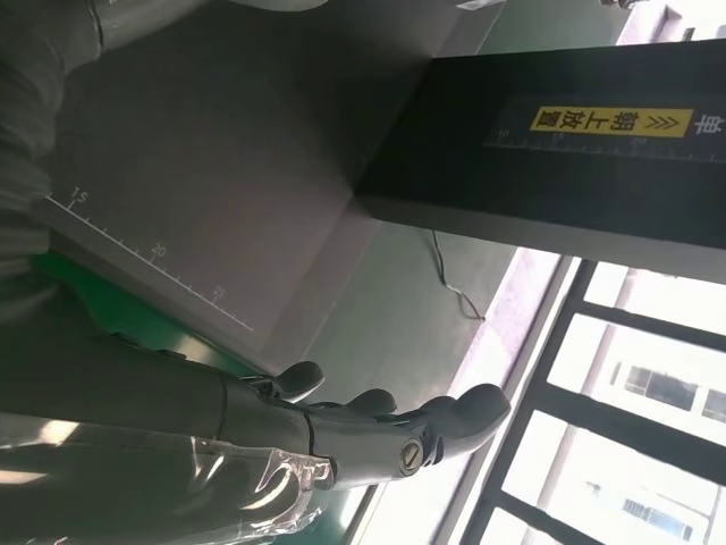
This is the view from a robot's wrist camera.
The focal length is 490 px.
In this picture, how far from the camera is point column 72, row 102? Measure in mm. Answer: Point column 72, row 102 sits about 198 mm away.
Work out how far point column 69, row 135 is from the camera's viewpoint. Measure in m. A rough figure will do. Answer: Estimated at 0.20 m.
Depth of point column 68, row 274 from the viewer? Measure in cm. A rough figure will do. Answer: Around 22 cm.
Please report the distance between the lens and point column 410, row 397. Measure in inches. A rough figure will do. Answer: Depth: 20 in.
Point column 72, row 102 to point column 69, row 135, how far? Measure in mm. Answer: Around 13 mm, point to point.
